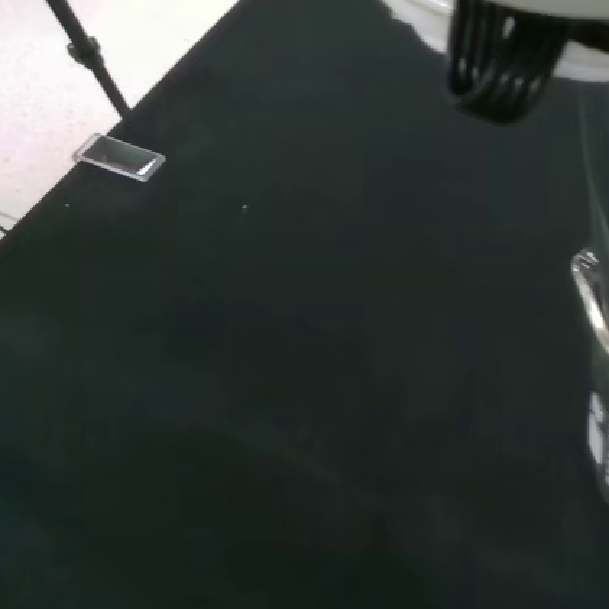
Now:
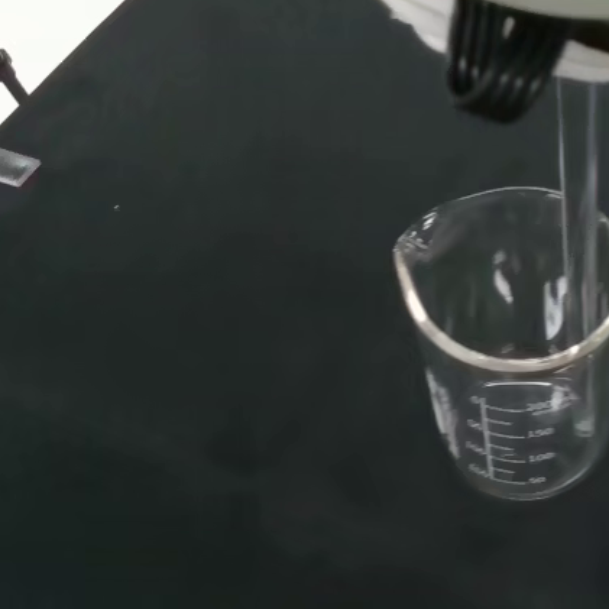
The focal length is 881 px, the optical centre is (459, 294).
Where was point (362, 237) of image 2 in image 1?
[495, 248]
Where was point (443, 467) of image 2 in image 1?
[594, 500]
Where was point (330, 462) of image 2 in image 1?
[470, 485]
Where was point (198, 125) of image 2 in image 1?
[323, 125]
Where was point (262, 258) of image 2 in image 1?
[392, 265]
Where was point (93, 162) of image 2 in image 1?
[217, 160]
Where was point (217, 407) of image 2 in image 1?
[351, 420]
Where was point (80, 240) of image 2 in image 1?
[206, 240]
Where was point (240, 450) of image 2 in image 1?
[376, 467]
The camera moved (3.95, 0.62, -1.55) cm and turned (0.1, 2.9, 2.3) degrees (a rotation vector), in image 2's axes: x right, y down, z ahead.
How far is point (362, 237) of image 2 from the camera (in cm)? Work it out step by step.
Match in image 1: (495, 248)
Lens distortion: small
Corrected for the turn = (495, 248) rotated by (-0.1, -2.9, -2.3) degrees = (449, 249)
Shift in x = 449 - 362 = 87 px
Pixels from centre = 449 - 459 = -10 px
Depth = (focal length · move right - pixels from centre · move ahead) / shift = (881 · 3.95 - (-10) · (-1.55)) / 87 = (3479.95 - 15.5) / 87 = 3464.45 / 87 = 39.8 cm
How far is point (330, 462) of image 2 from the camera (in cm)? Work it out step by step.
Match in image 1: (470, 485)
Lens distortion: small
Corrected for the turn = (470, 485) rotated by (-0.1, -2.9, -2.3) degrees = (433, 487)
Shift in x = 433 - 330 = 103 px
Pixels from centre = 433 - 459 = -26 px
Depth = (focal length · move right - pixels from centre · move ahead) / shift = (881 · 3.95 - (-26) · (-1.55)) / 103 = (3479.95 - 40.3) / 103 = 3439.65 / 103 = 33.4 cm
